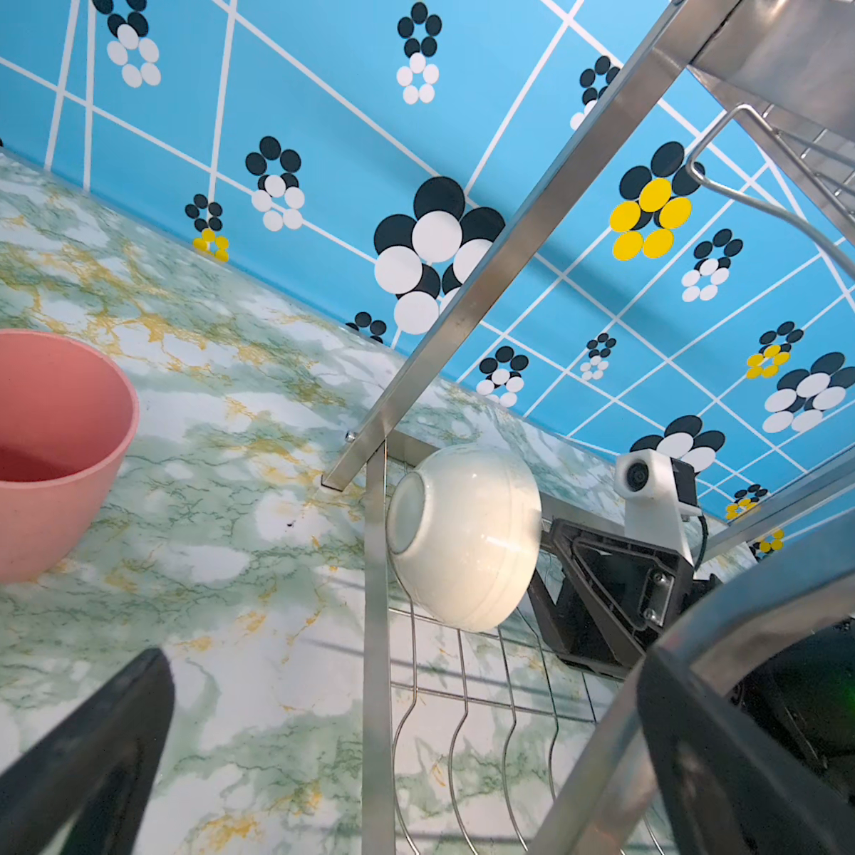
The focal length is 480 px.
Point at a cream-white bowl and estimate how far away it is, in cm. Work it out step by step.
Pixel: (466, 503)
Edges: (387, 530), (538, 544)
Apparent span = sqrt((538 - 387)**2 + (544 - 530)**2) = 152 px
Physical span ~ 9.9 cm
Distance from the camera = focal length * physical span / apparent span = 480 * 9.9 / 152 = 31.3 cm
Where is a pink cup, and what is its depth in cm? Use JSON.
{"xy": [14, 407], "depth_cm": 23.6}
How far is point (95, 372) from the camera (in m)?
0.234
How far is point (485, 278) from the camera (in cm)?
28.2
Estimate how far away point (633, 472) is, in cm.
34.8
